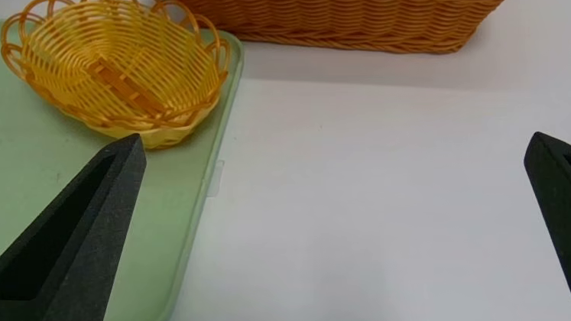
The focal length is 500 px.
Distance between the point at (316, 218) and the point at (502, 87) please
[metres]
About 0.19 m, straight-line.
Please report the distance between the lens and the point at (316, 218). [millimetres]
Close to 308 mm.
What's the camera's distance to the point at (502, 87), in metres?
Depth: 0.38 m.
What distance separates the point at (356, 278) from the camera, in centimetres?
Close to 28 cm.
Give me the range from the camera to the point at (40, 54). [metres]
Roughly 0.37 m from the viewpoint.
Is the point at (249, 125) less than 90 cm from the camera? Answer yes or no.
Yes
